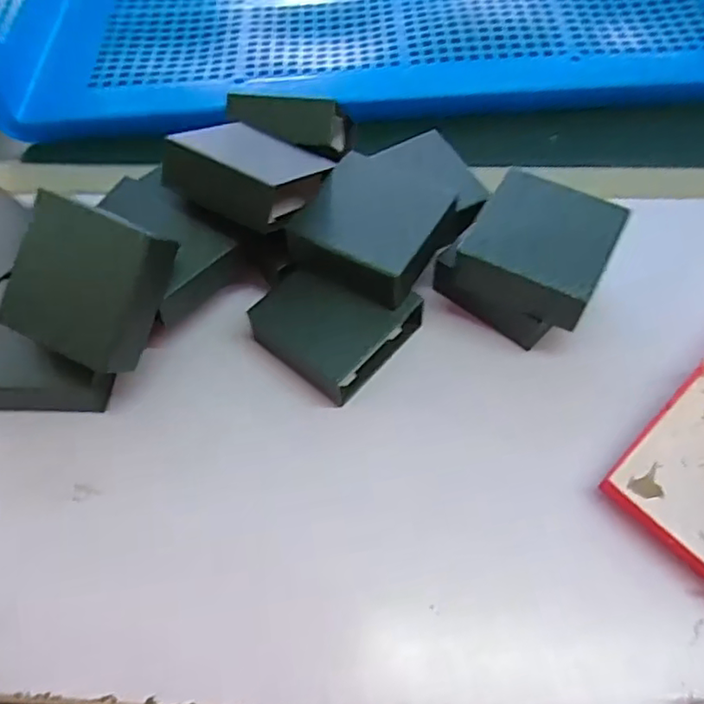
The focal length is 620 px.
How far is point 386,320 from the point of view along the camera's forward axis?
0.429 metres

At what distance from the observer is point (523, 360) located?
0.444m

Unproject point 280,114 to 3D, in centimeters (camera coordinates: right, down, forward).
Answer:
(-5.6, -18.6, 48.5)

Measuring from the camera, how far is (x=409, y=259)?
0.411m

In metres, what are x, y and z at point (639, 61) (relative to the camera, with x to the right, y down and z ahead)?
(0.275, -0.278, 0.591)

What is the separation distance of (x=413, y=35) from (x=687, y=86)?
10.48 inches

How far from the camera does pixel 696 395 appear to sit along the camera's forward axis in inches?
16.15

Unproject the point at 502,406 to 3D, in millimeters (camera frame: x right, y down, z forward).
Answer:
(105, 39, 434)

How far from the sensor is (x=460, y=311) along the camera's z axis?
47.1 cm

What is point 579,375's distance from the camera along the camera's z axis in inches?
16.90

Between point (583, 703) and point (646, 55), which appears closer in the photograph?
point (583, 703)

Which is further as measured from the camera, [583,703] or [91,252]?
[91,252]

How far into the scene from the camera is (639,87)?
0.574 meters

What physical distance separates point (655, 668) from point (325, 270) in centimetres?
31.6

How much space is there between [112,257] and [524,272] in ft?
0.849

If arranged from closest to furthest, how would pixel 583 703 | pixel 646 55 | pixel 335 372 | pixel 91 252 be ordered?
pixel 583 703 → pixel 91 252 → pixel 335 372 → pixel 646 55

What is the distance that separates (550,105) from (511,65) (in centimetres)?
5.6

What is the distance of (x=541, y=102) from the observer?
594 mm

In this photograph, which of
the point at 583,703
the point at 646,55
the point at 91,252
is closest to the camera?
the point at 583,703

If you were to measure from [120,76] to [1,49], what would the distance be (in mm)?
106

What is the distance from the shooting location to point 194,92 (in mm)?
613

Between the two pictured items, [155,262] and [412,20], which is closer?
[155,262]

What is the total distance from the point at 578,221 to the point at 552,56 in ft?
0.874
